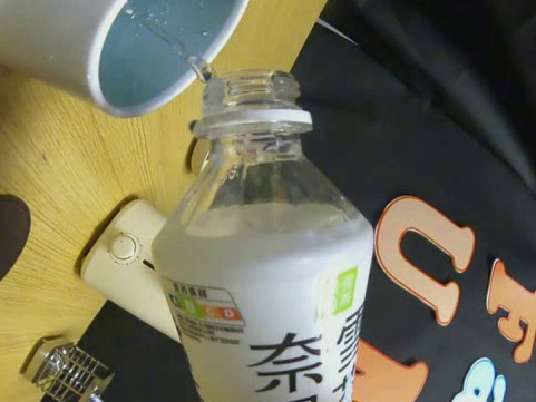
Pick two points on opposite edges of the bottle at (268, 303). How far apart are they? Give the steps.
True size: about 4.7 cm
Opposite edges: (164, 295), (360, 311)
Size in pixels = sqrt((360 - 164)^2 + (311 - 295)^2) = 197 px
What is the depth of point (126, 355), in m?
0.565
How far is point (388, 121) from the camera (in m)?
0.894
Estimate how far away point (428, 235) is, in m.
0.847
